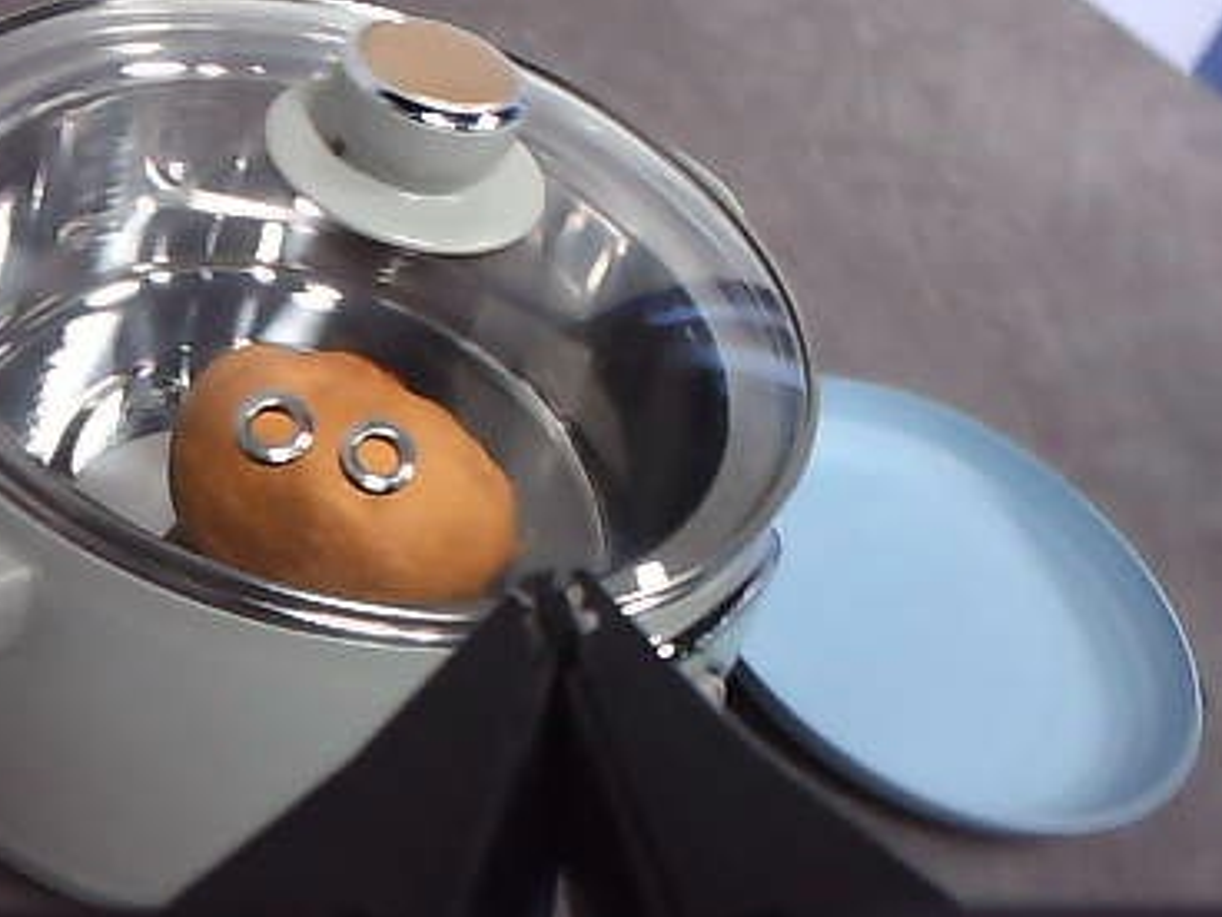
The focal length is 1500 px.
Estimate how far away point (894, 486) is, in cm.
59.7
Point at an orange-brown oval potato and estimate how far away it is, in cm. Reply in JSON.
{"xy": [433, 539], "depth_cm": 35.7}
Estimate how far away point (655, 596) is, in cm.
32.9
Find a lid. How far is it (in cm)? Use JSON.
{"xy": [137, 184], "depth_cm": 44.1}
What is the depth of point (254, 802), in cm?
31.6
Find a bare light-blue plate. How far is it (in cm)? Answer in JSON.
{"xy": [964, 639], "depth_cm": 54.2}
